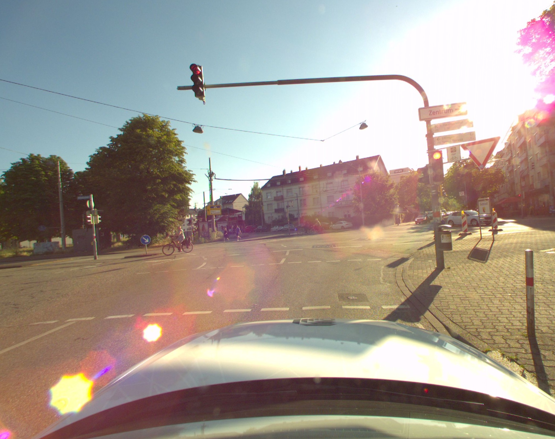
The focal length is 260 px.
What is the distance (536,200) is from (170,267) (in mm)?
51443

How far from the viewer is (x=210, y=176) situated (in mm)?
34561

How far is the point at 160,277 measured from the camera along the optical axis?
888 cm

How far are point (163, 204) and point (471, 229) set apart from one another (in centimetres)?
3251

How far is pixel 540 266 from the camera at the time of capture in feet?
17.2

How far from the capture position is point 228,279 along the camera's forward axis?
294 inches

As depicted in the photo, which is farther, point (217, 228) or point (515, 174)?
point (515, 174)

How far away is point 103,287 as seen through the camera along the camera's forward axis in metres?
8.36

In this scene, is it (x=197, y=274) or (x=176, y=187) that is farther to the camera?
(x=176, y=187)

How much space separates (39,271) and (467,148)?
1941 cm

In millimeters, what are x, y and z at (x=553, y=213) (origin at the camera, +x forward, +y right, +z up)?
(26438, 32213, 750)

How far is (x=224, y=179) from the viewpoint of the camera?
111 feet

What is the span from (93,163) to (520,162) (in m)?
65.8

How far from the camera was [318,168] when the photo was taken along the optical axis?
7836 centimetres

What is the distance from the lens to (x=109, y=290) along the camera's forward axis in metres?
7.85

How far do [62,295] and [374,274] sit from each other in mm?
8448

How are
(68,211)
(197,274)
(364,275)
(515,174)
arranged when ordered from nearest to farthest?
1. (364,275)
2. (197,274)
3. (68,211)
4. (515,174)

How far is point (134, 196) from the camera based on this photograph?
106 ft

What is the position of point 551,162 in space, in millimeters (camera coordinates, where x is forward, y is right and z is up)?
(28437, 34348, 6978)

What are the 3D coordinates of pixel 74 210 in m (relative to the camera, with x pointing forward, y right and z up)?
(43.72, -30.12, 1.33)

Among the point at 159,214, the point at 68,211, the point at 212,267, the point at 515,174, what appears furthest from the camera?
the point at 515,174

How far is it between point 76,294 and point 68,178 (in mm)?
42644
